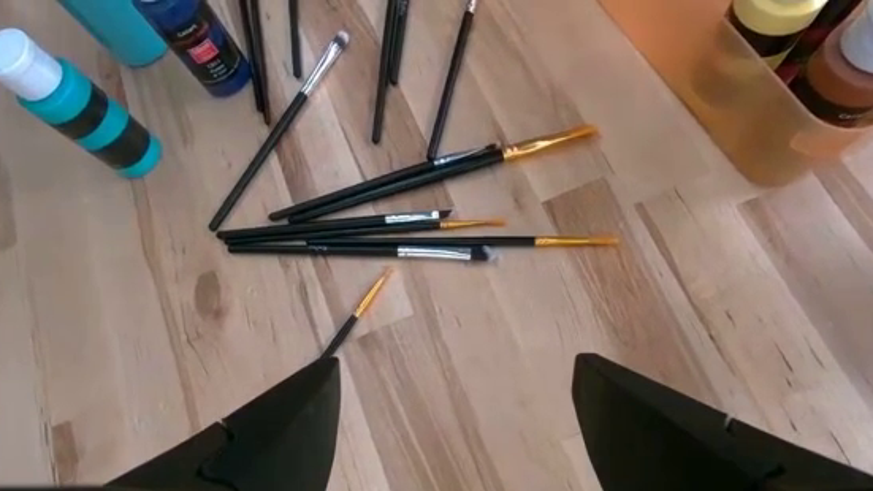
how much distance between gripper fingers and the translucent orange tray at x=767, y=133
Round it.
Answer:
roughly 22 cm
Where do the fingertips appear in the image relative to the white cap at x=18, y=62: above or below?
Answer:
The fingertips appear below the white cap at x=18, y=62 in the image.
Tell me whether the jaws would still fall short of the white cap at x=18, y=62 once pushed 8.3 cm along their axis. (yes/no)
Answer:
Yes.
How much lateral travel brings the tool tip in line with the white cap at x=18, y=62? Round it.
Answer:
20 cm left to line up with the white cap at x=18, y=62.
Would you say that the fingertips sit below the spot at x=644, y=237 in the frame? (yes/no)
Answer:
Yes.
